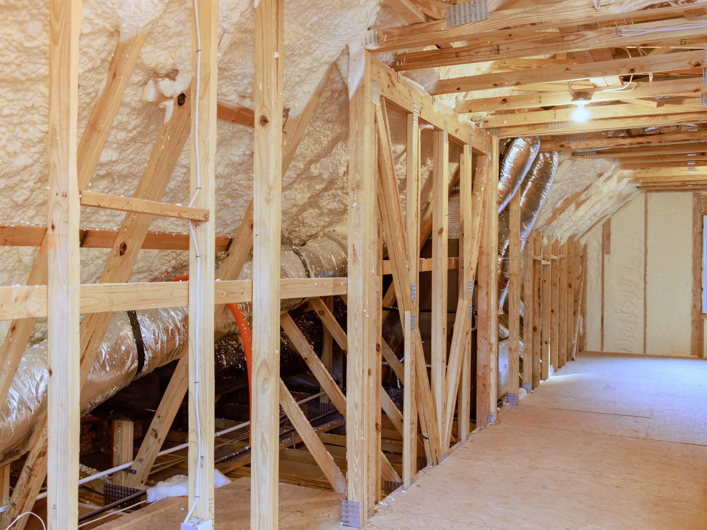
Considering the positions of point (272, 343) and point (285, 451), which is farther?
point (285, 451)

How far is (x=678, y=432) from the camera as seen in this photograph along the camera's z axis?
17.0 feet

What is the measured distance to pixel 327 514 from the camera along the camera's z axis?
334 cm

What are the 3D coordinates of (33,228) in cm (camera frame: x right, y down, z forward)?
(-117, -13, 244)

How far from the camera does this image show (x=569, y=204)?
764cm

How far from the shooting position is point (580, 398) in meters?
6.48

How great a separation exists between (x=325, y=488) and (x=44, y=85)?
8.88 ft

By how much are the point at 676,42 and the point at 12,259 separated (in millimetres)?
3332

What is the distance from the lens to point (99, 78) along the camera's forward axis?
236 centimetres

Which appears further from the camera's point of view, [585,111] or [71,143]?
[585,111]

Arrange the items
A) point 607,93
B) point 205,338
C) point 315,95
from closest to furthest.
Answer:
point 205,338 < point 315,95 < point 607,93

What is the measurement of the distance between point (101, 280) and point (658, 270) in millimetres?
9136

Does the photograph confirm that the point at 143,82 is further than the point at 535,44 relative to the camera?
No

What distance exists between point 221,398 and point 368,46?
2960 millimetres

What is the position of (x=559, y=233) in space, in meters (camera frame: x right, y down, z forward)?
(2.51, -0.39, 8.26)

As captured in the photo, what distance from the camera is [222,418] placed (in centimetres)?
496

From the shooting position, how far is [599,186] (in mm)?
7796

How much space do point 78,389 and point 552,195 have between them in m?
6.41

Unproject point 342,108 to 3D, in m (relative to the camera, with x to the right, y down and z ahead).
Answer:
(-0.06, -0.85, 3.64)

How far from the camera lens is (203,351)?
2080 millimetres

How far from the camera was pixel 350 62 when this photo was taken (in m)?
3.18

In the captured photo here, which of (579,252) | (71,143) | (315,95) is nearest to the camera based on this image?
(71,143)

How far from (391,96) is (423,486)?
2.17 meters
